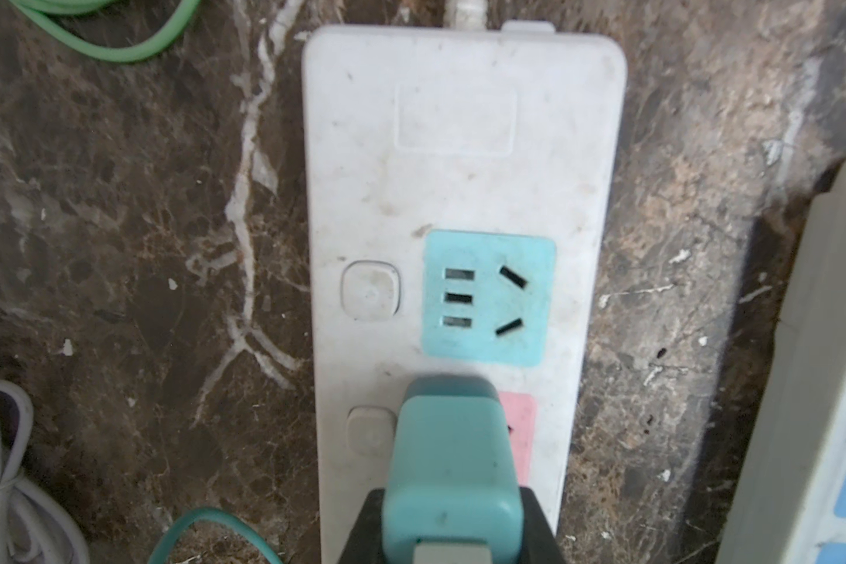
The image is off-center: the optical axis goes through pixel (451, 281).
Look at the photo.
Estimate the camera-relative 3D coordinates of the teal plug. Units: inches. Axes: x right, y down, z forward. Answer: [0.0, 1.4, 2.7]
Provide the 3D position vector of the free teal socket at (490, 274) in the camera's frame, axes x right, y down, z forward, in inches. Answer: [0.4, -0.1, 4.1]
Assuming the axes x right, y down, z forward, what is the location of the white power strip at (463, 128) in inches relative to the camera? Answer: [0.1, -1.4, 3.7]
